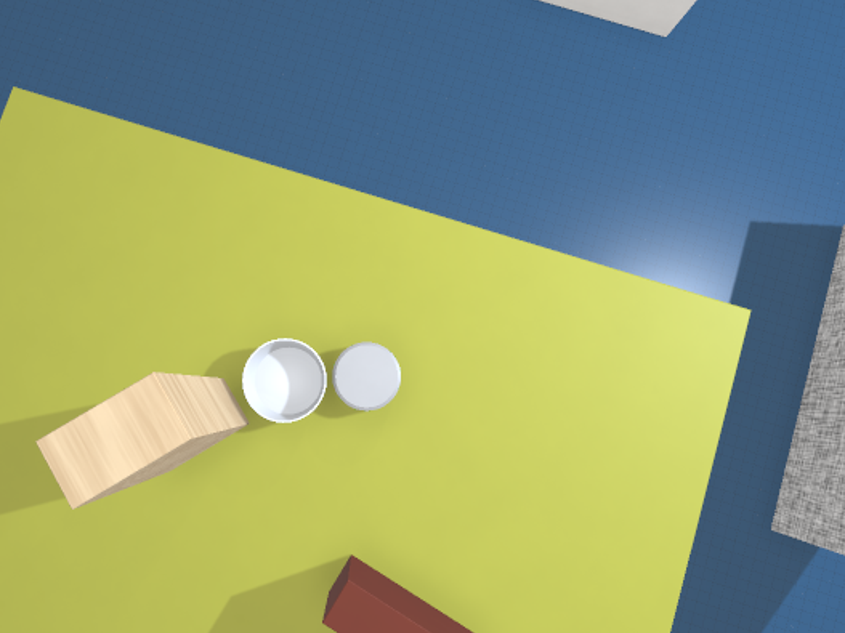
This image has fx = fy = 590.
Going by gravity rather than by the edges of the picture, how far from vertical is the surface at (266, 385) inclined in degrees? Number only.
90

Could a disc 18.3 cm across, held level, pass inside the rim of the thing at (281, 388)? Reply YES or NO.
NO

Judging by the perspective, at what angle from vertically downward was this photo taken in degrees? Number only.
9

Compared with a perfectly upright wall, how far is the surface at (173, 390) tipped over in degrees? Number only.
0

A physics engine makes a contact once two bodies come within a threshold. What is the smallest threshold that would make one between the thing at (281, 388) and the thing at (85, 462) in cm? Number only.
1.9

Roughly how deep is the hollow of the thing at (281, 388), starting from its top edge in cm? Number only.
3.3

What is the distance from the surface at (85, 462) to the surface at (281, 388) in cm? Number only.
27.9

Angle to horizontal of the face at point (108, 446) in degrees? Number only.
0

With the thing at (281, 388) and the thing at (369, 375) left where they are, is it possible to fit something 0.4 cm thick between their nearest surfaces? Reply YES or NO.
YES

